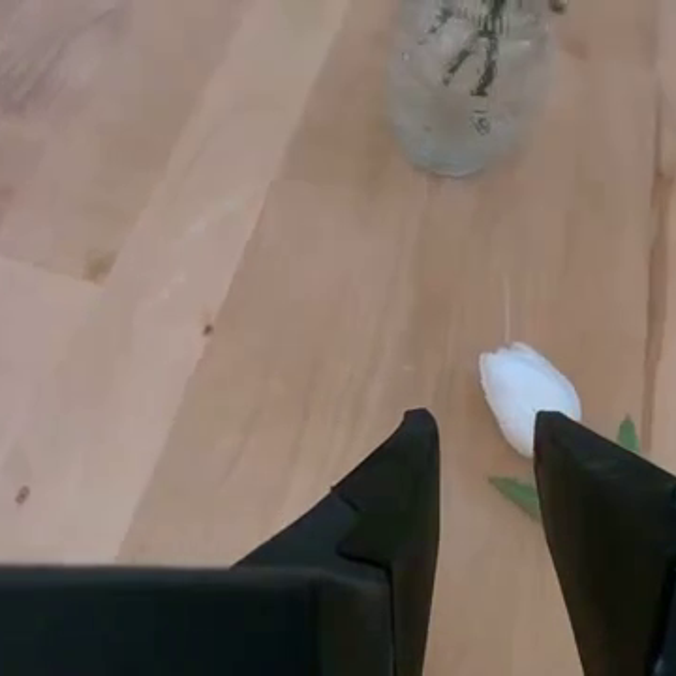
Query: Along the gripper's pointing direction, how far is the fingertip plane from the white tulip bud @ (526, 385)? Use centimeters. Number only.
Result: 12
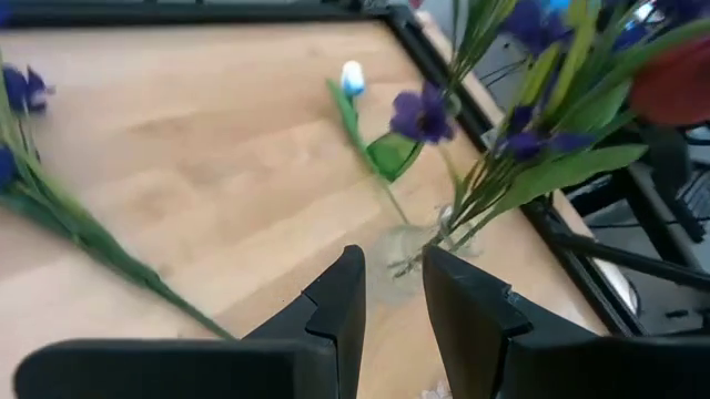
Query: Along the gripper's pointing direction, how far is the fingertip plane from the purple bloom @ (28, 90)? Use centimeters. Number only.
Result: 21
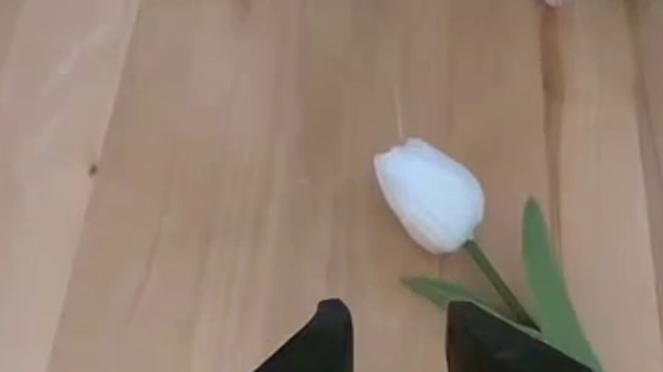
Query: Along the gripper's pointing direction, how far is the fingertip plane from the white tulip bud @ (432, 189)? Use centimeters. Number only.
Result: 12
